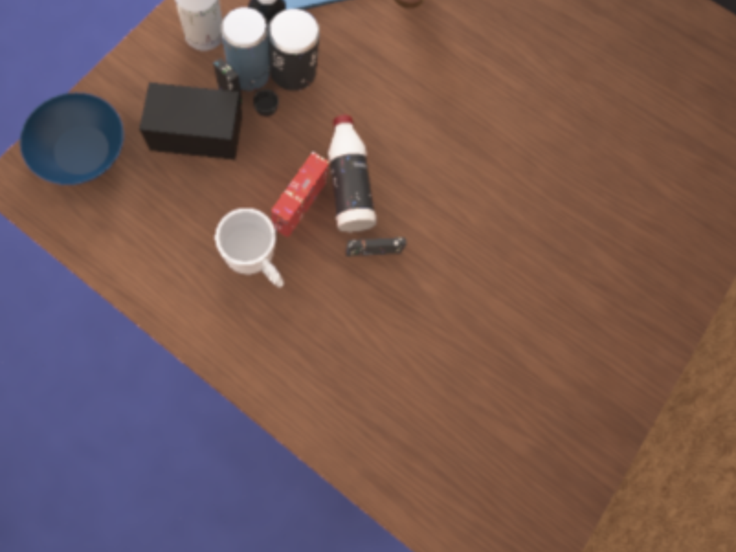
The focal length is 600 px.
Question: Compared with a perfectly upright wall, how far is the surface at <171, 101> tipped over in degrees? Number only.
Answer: 90

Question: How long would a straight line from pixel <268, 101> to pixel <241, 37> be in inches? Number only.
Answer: 5

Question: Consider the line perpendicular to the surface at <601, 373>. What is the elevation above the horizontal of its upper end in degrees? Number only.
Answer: 90

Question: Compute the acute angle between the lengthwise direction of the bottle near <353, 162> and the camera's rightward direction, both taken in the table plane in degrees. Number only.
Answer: 82

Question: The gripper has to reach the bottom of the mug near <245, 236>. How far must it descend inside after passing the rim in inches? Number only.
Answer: 2

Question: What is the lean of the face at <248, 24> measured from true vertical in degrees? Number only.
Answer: 90

